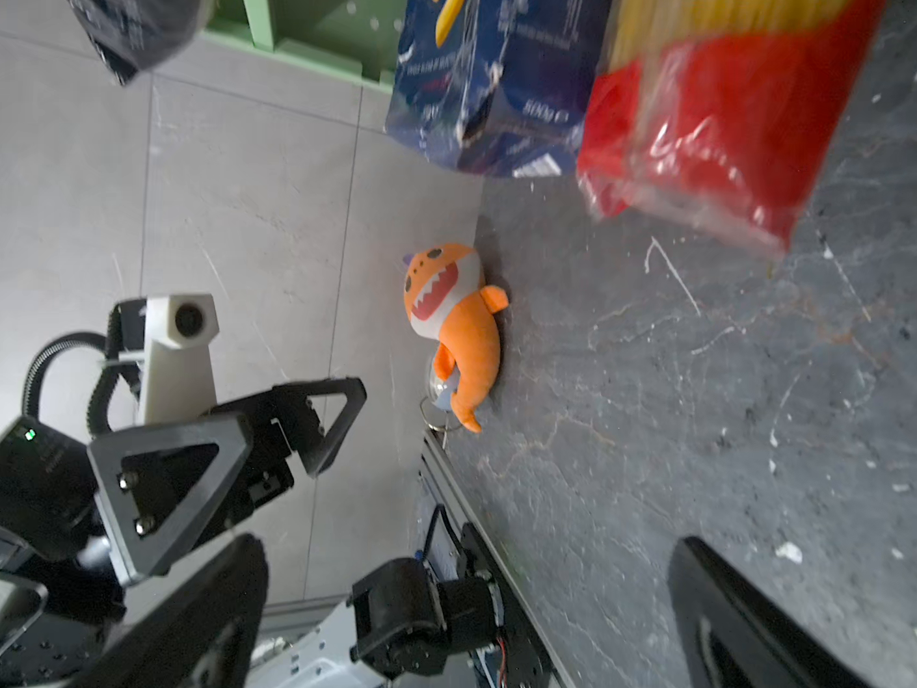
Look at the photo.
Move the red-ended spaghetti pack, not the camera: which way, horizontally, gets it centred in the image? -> left
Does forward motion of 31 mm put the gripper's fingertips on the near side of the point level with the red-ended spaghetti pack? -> yes
